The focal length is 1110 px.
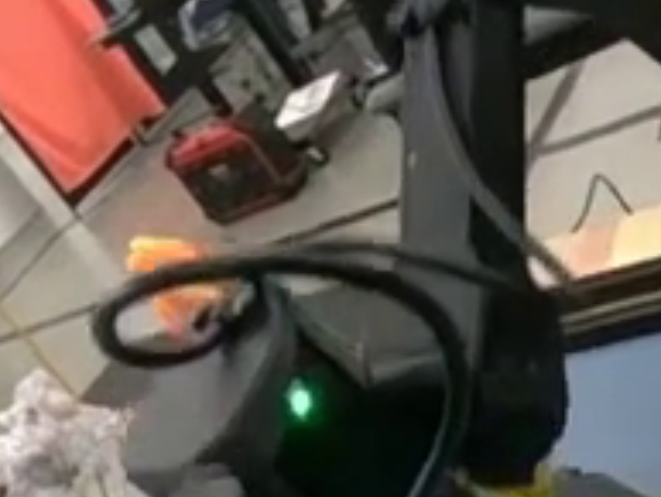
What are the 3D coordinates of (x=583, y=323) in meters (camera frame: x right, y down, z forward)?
(0.197, 0.060, 0.868)

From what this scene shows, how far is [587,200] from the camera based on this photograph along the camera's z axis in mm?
2969

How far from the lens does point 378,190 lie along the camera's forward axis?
12.978 feet

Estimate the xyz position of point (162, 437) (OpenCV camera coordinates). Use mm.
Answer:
(-52, 59, 343)

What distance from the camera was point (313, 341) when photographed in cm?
35.8

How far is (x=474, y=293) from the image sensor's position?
408 millimetres

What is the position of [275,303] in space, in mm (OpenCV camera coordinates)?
(-17, 18, 350)

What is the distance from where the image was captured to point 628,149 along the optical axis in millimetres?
3053

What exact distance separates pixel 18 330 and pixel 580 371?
4.232 metres

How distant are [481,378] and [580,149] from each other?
294.7cm

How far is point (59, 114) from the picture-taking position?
544.2 centimetres

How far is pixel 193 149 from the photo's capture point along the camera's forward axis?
453.3 centimetres

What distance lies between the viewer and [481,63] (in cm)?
45.4

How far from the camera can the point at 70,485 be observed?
0.420m
